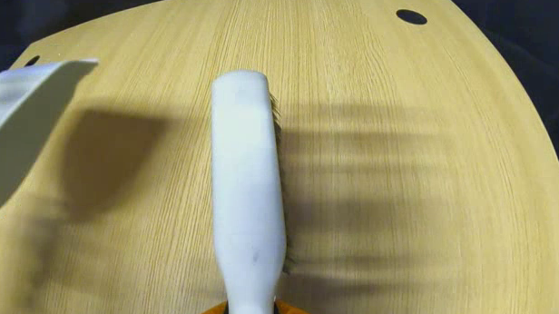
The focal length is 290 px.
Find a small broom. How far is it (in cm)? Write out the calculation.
Location: (248, 188)
Edges: (221, 275), (282, 271)
Span in the image = sqrt((282 - 221)^2 + (275 - 271)^2) = 61 px
Real span: about 2.4 cm
Distance = focal length * real span / span in the image = 290 * 2.4 / 61 = 11.4 cm
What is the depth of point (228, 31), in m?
0.334
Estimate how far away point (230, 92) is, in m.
0.134
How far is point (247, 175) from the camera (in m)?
0.119
